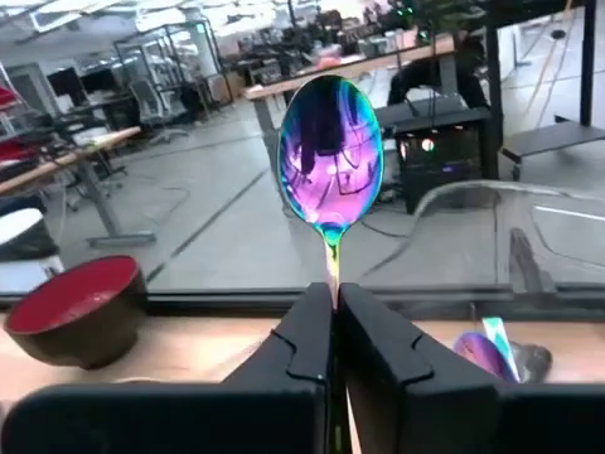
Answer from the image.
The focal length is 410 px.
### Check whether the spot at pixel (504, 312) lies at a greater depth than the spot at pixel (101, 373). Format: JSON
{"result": false}

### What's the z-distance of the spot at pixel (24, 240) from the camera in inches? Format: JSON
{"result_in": 73.7}

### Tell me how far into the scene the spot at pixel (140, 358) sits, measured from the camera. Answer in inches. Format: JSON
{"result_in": 13.7}

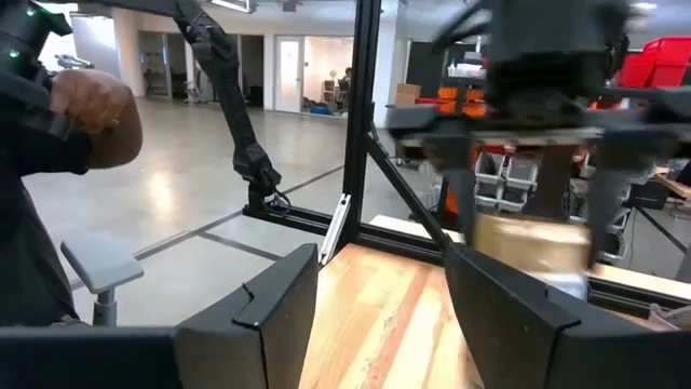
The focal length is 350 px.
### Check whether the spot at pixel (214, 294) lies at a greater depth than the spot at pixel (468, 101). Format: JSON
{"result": false}

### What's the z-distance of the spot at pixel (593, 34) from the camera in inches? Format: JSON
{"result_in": 6.1}

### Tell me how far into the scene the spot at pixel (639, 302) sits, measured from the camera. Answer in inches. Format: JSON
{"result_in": 23.2}

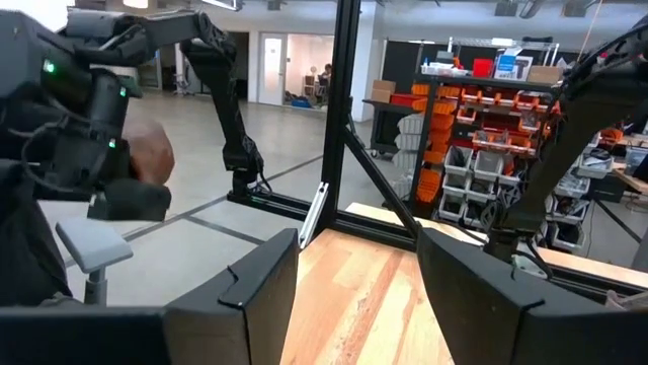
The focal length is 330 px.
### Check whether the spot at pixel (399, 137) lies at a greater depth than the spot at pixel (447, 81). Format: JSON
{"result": true}

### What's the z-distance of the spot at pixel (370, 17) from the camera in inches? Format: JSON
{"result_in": 186.7}

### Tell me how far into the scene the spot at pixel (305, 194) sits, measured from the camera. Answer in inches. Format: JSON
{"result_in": 120.9}

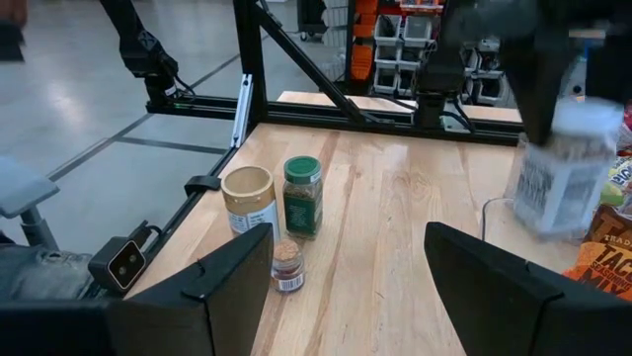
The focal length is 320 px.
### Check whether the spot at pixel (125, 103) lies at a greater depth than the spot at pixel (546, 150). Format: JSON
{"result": true}

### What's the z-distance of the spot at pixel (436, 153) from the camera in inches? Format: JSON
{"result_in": 24.0}

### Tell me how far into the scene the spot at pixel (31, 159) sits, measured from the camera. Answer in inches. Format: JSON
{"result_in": 86.1}

